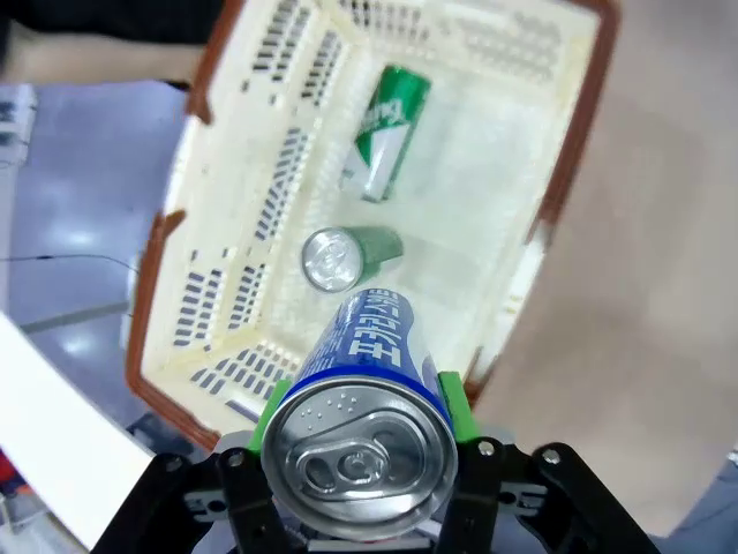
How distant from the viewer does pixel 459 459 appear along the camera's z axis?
101 millimetres

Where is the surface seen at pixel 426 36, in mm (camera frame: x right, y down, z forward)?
(53, -224, 329)

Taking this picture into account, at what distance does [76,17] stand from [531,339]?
0.68 meters

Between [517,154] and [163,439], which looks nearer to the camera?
[517,154]

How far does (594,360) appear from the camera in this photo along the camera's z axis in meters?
0.38

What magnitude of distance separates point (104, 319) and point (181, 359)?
6.353 feet

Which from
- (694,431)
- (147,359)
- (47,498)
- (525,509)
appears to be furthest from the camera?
(47,498)

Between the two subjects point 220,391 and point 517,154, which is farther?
point 517,154

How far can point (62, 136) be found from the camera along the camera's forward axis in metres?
1.88

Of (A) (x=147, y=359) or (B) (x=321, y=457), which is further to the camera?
(A) (x=147, y=359)

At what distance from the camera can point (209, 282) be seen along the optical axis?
365 millimetres

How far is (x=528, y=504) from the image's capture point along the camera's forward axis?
94 millimetres

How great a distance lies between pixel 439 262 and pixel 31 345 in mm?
956

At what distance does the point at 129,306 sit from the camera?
178.7cm

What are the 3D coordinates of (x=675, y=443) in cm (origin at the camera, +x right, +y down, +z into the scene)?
(34.7, 17.9, 35.7)

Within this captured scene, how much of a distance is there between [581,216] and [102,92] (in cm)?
231.1

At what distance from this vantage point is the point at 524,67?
310mm

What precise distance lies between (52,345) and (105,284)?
0.83m

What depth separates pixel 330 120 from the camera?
431mm

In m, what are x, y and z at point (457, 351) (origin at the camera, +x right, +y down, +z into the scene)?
(0.093, 0.069, 0.424)

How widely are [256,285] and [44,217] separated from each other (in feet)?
8.08

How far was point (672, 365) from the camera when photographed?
0.35 meters

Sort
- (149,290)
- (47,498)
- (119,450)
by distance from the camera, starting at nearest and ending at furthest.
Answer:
(149,290) → (119,450) → (47,498)
